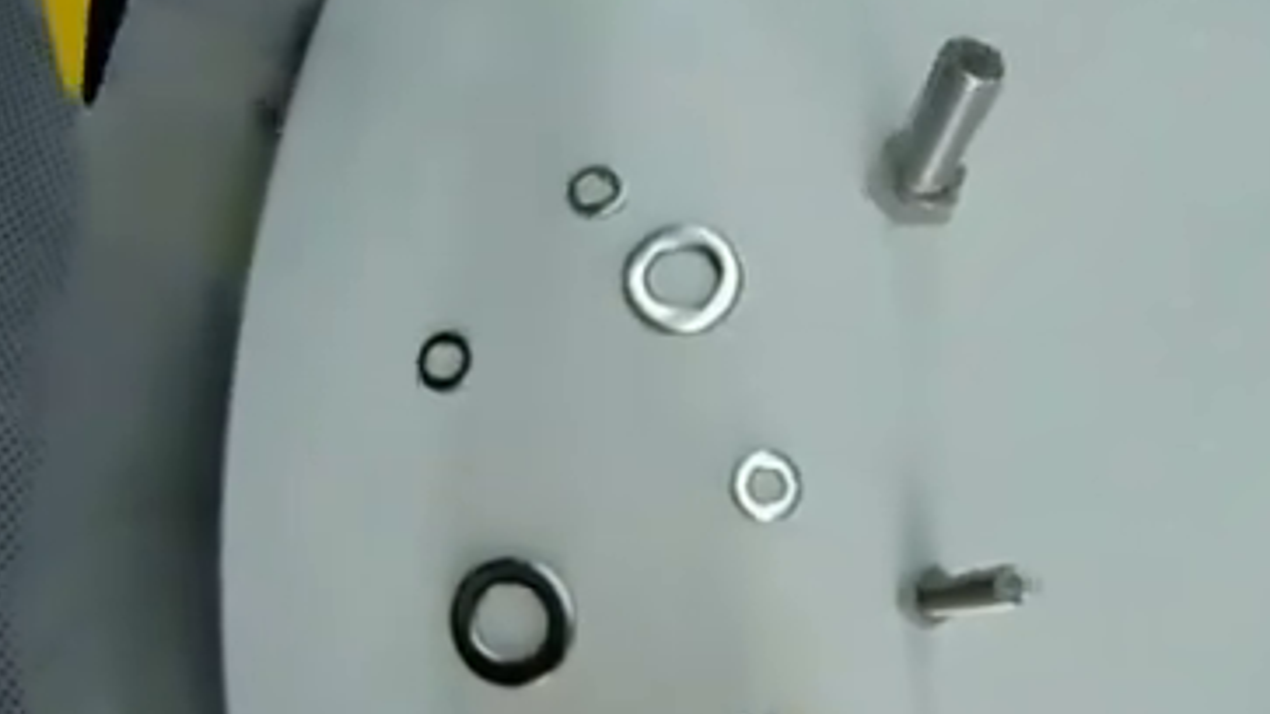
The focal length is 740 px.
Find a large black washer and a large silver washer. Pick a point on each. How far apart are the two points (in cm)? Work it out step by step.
Large black washer: pixel (516, 621), depth ≈ 19.7 cm
Large silver washer: pixel (683, 278), depth ≈ 22.5 cm
Gap across the image ≈ 11.0 cm
Depth gap = 22.5 - 19.7 = 2.8 cm
Total distance = √(gap across the image² + depth gap²) = √(11.0² + 2.8²) = 11.4 cm
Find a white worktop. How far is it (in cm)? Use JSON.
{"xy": [1257, 278], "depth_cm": 24.1}
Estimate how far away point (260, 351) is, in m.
0.214
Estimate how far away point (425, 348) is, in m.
0.215
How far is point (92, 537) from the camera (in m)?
0.165
